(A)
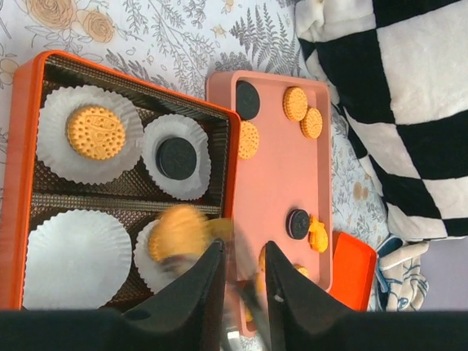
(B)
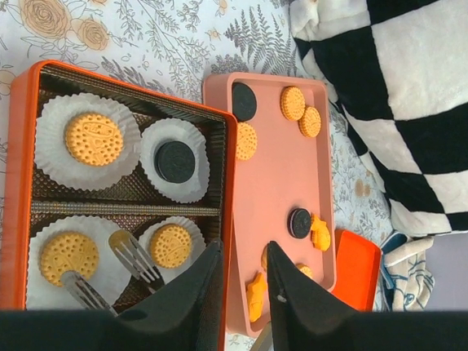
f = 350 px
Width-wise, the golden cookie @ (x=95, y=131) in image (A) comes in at 0.049 meters.
